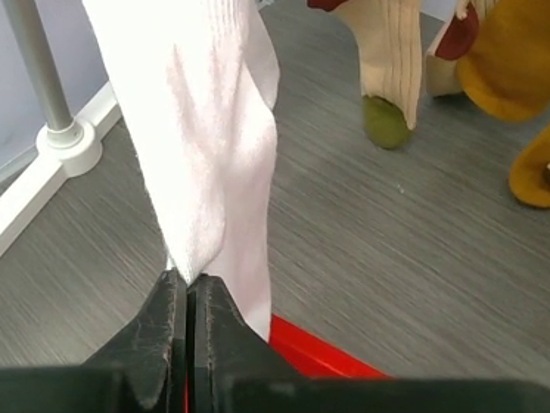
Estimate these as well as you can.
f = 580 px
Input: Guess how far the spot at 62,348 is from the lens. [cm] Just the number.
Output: 41.4
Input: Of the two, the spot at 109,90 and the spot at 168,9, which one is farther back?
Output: spot at 109,90
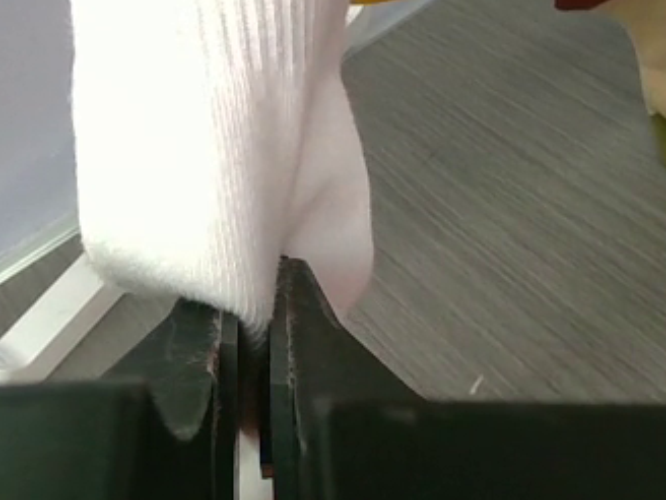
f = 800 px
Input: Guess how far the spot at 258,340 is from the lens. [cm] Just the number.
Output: 11.1
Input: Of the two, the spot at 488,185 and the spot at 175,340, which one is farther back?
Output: spot at 488,185
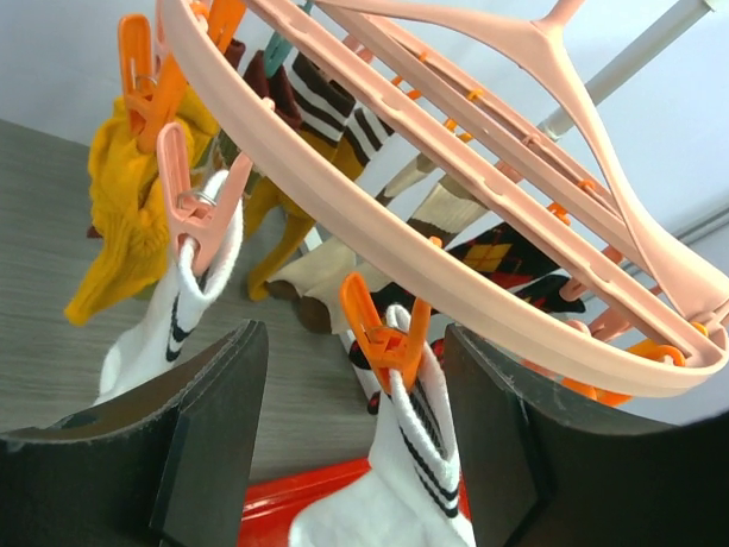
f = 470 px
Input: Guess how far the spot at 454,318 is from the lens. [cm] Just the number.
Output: 14.4
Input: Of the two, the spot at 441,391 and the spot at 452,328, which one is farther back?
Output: spot at 441,391
